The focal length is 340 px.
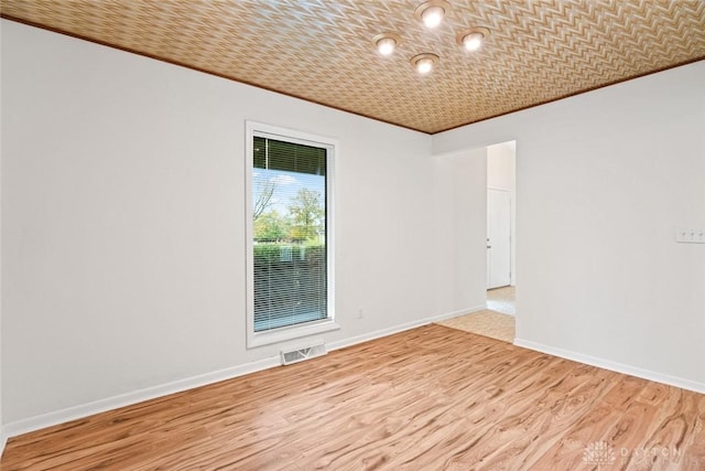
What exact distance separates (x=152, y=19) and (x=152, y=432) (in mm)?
2600

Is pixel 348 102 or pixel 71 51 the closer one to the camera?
pixel 71 51

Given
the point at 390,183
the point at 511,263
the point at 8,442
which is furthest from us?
the point at 511,263

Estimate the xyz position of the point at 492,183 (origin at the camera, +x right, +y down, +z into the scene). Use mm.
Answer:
(2945, -1086, 7168)

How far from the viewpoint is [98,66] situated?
2396 mm

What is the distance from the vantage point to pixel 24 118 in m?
2.16

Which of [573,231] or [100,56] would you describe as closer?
[100,56]

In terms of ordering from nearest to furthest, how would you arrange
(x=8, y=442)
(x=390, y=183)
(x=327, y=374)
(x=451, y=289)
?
(x=8, y=442), (x=327, y=374), (x=390, y=183), (x=451, y=289)

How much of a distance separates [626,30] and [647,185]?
1334mm

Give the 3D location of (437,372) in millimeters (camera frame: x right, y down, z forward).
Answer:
(764, 1222, 3059)

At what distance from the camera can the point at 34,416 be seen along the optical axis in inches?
86.1

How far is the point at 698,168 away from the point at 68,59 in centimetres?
467

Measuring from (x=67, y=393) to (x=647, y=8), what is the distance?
4376mm

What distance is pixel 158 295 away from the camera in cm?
263

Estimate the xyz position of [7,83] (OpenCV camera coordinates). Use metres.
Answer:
(-2.14, -0.94, 2.12)

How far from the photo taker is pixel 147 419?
7.59 feet

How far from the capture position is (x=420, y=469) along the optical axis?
1826mm

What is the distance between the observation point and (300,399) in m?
2.58

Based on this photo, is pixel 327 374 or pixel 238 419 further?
pixel 327 374

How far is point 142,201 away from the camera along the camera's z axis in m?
2.56

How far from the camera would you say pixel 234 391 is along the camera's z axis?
8.95 ft

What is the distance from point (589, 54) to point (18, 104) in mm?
3933

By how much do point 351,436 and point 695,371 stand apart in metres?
2.75
